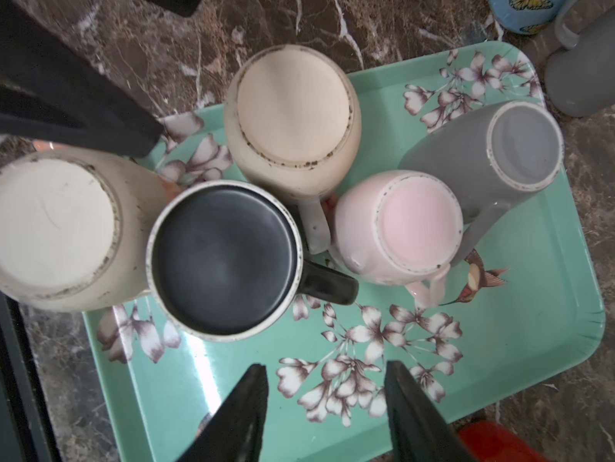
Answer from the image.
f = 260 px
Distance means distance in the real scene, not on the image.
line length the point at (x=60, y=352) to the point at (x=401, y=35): 16.1 in
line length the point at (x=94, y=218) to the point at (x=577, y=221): 15.3 in
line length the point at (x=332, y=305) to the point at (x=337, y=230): 3.3 in
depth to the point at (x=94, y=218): 5.4 in
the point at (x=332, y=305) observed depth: 9.2 in
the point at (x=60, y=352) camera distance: 9.0 in
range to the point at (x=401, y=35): 10.1 in
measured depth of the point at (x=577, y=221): 9.4 in
